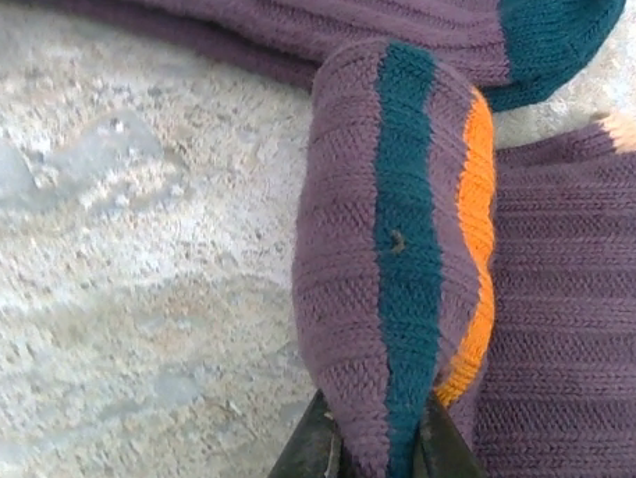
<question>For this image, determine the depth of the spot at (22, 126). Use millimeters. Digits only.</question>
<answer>121</answer>
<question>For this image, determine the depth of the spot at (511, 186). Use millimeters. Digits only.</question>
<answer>112</answer>
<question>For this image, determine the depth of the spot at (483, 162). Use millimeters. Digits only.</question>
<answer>98</answer>
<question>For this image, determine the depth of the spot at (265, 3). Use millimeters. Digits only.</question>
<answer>123</answer>
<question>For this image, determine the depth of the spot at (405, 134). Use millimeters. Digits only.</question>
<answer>89</answer>
